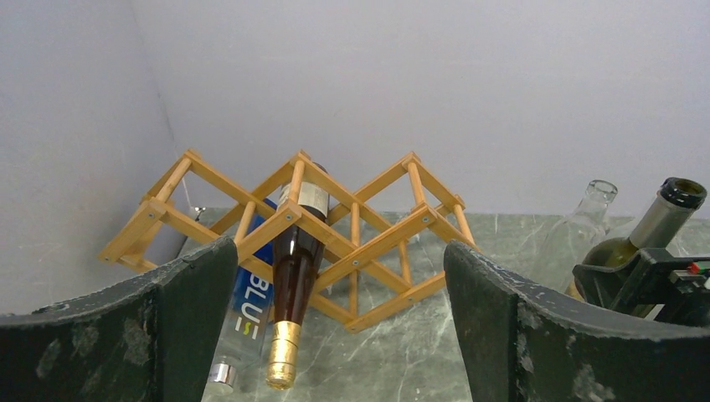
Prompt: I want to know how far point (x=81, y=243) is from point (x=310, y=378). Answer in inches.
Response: 13.4

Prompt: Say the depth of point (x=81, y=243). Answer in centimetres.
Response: 45.0

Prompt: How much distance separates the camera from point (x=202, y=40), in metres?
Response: 0.578

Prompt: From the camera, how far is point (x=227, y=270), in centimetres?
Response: 13.9

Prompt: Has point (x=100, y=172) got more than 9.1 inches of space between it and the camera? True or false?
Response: True

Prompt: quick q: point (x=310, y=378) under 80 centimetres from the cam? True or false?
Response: True

